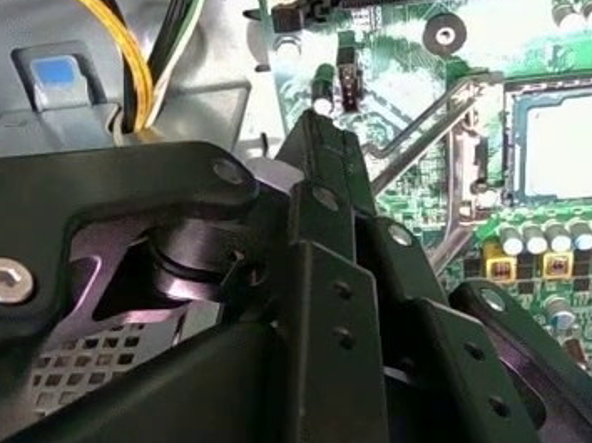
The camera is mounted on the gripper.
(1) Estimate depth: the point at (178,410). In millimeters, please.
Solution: 70 millimeters.
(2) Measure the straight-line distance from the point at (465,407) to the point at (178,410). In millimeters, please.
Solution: It comes to 36 millimeters.
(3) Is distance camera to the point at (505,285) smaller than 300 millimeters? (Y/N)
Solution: Y
